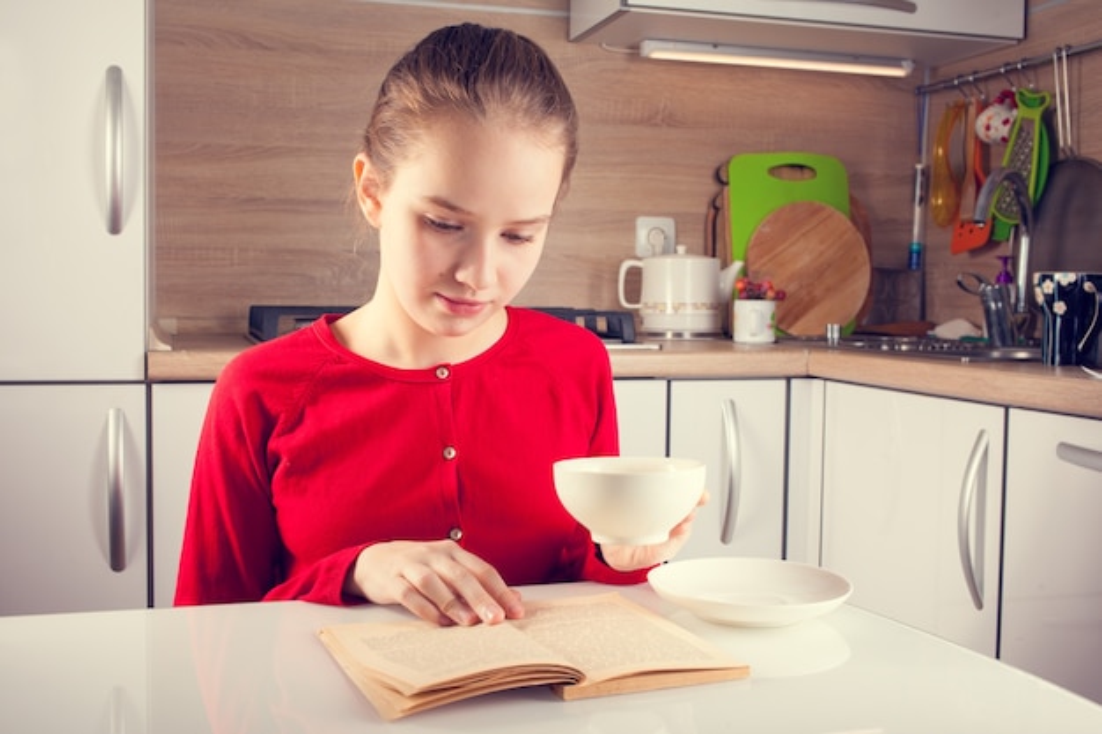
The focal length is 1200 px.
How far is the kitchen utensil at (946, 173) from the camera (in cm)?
282.4
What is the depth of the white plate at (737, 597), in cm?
88.8
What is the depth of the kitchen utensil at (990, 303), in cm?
234.6
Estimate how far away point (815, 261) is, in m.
2.78
